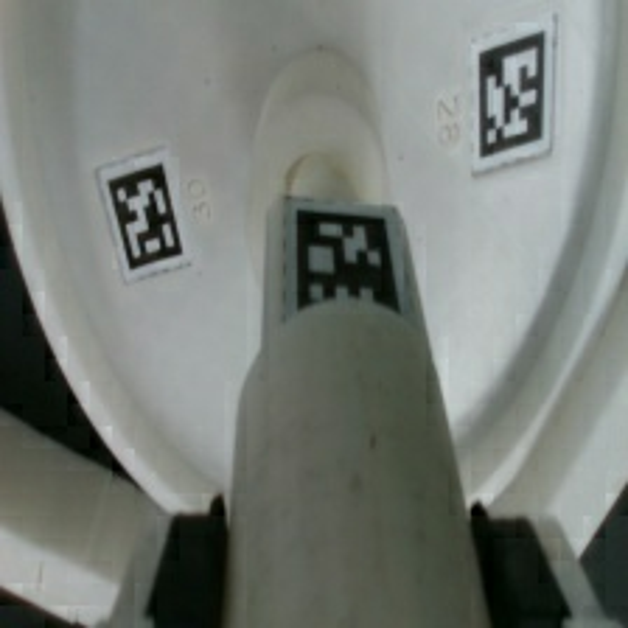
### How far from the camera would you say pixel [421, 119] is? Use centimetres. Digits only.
14.9

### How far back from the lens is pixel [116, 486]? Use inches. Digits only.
7.7

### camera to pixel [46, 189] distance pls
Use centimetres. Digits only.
15.4

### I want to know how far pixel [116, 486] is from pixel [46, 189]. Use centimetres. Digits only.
7.9

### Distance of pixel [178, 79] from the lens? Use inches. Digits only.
5.8

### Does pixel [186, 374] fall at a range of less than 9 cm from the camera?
no

